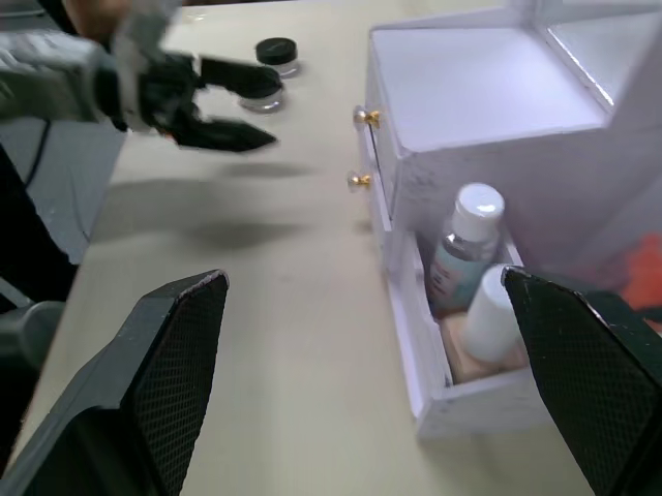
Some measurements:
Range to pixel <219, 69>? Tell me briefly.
37.2 cm, roughly.
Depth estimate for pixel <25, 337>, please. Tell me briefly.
About 36.2 cm.
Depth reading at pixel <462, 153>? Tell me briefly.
It's roughly 21.3 cm from the lens.
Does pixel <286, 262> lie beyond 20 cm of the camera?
Yes.
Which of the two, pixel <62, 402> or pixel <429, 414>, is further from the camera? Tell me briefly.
Pixel <429, 414>, it's more distant.
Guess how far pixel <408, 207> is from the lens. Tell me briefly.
Estimated at 23.9 cm.
